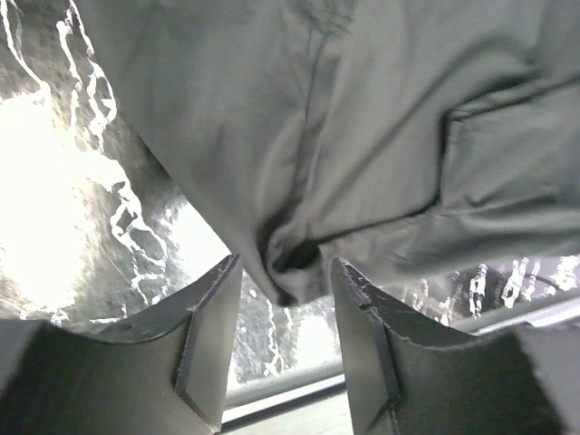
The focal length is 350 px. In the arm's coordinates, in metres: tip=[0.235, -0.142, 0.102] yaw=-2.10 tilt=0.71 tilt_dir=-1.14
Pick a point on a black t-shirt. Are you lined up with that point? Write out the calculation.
Black t-shirt: at (362, 109)
Where the gripper would land if lowered straight down: (225, 212)
Offset right in the picture ≈ 0.100 m
Offset up in the picture ≈ 0.065 m
Picture right, in the arm's axes = (cos(yaw), sin(yaw)) = (cos(-2.10), sin(-2.10)) = (-0.505, -0.863)
Picture up, in the arm's axes = (-sin(yaw), cos(yaw)) = (0.863, -0.505)
Move = offset right * picture right + offset up * picture up = 0.100 * (-0.505, -0.863) + 0.065 * (0.863, -0.505) = (0.006, -0.119) m
Goal = tip + move = (0.235, -0.142) + (0.006, -0.119) = (0.241, -0.261) m
Length of the move = sqrt(0.006^2 + (-0.119)^2) = 0.119 m
Lined up (within 0.02 m)? 0.119 >= 0.02, so no
